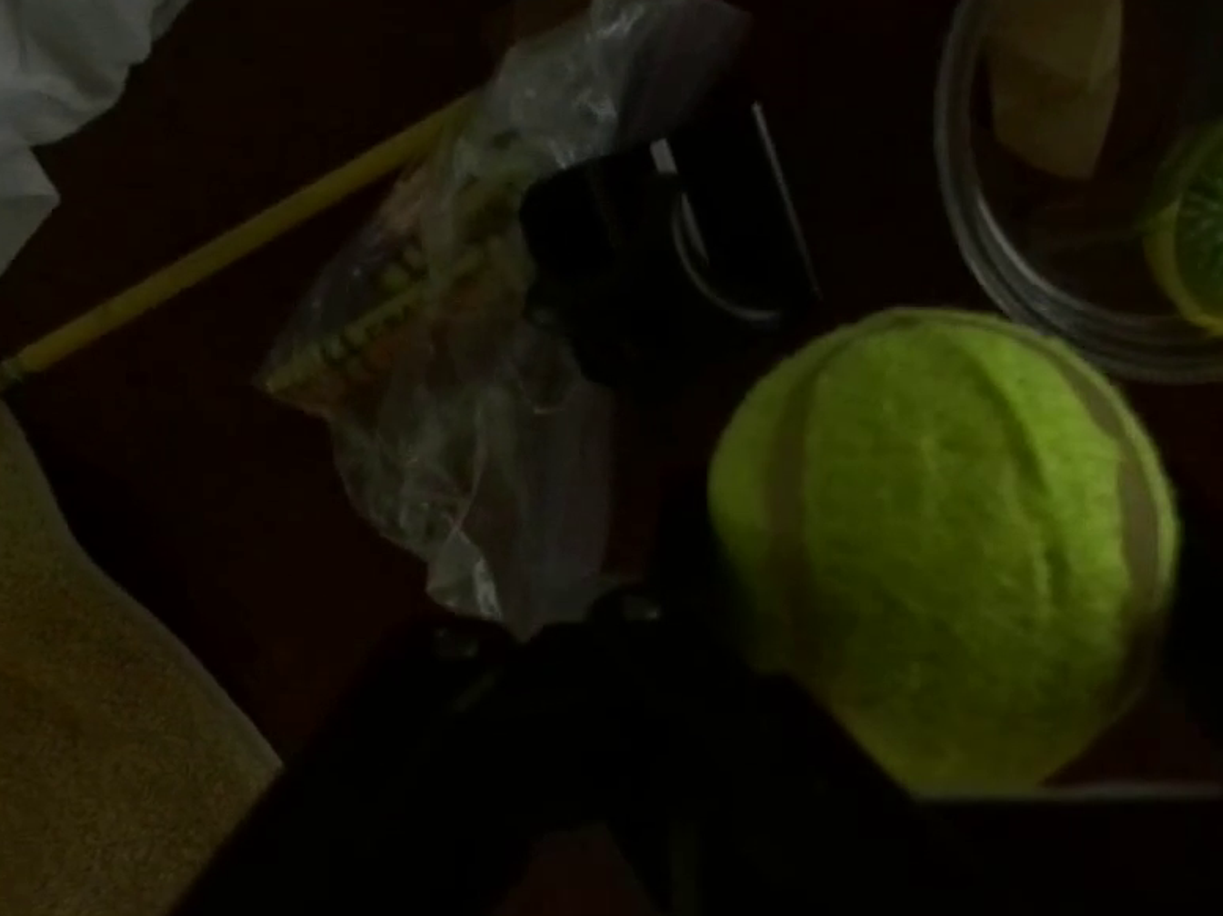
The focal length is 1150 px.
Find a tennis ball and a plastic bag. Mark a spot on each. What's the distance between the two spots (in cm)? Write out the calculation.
Tennis ball: pixel (940, 512), depth ≈ 13.2 cm
Plastic bag: pixel (450, 394), depth ≈ 26.2 cm
Offset across the image ≈ 8.6 cm
Depth offset = 26.2 - 13.2 = 13.0 cm
Total distance = √(offset across the image² + depth offset²) = √(8.6² + 13.0²) = 15.6 cm
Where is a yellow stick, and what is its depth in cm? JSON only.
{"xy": [410, 142], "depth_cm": 29.3}
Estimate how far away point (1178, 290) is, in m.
0.283
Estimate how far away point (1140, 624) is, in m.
0.135
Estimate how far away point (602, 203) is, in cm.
23.0
